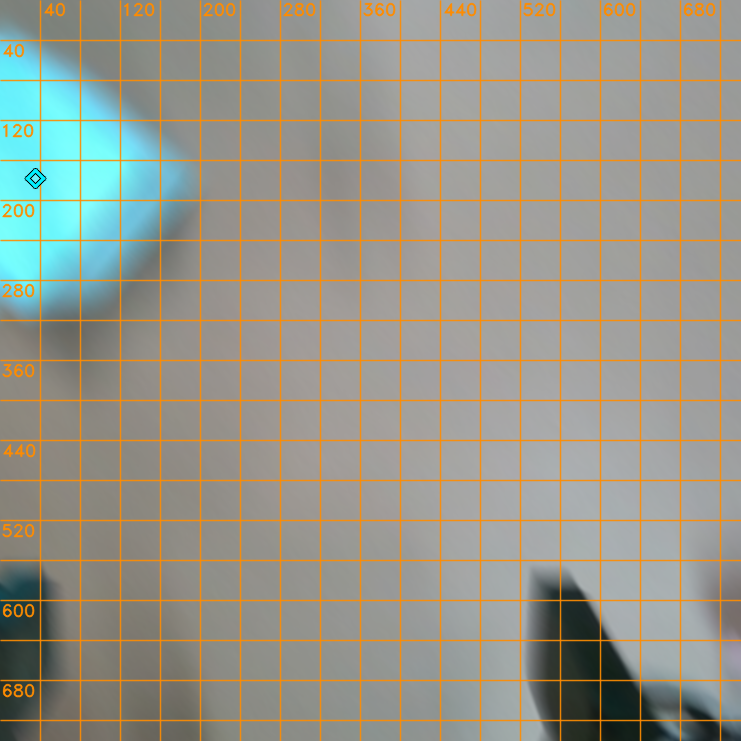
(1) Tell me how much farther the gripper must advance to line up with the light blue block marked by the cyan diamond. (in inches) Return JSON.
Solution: {"estimate_in": 3.5}
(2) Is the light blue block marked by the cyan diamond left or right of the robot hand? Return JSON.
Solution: {"estimate": "left"}
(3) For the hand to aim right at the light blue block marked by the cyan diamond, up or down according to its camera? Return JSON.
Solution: {"estimate": "up"}
